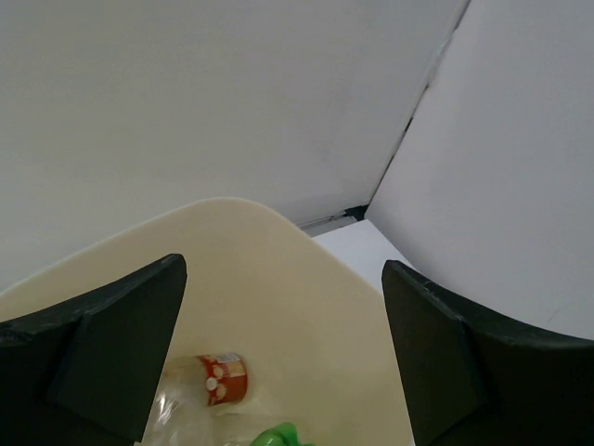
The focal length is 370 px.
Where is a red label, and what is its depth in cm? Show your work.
Position in the image: (225, 383)
Endpoints: (220, 355), (228, 402)
Size in the image = sqrt((228 - 220)^2 + (402 - 355)^2) = 48 px
Actual size: about 4.6 cm
Depth = focal length * actual size / size in the image = 370 * 4.6 / 48 = 35.5 cm
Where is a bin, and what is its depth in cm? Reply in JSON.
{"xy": [269, 297], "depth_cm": 31.6}
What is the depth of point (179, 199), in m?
0.480
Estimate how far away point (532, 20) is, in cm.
44.0
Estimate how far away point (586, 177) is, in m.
0.431
